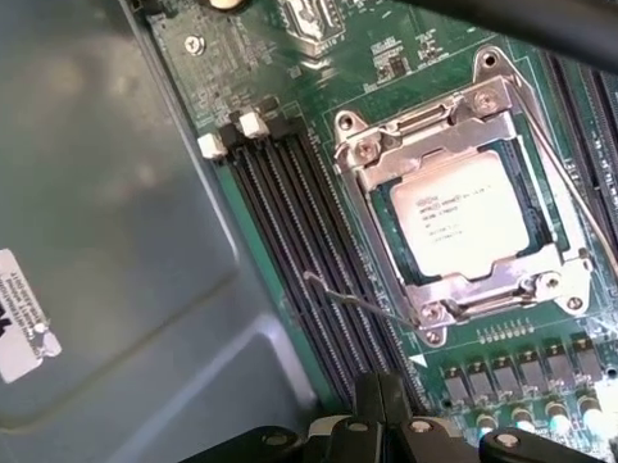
distance from camera to pixel (10, 98) in metres?

0.146 m

Give me the depth of the cpu at (462, 216). Use metres.

0.181 m

depth of pixel (253, 248) relative to pixel (575, 121), how much more
Use metres.

0.060 m

Please estimate how far the cpu at (462, 216) lies from pixel (240, 403). Use metres.

0.109 m

How much distance separates the camera from pixel (59, 363) in metres?

0.135 m

Camera distance of pixel (598, 143) in metres?

0.163 m

What's nearer the camera in this picture, pixel (240, 403) or pixel (14, 121)?

pixel (14, 121)

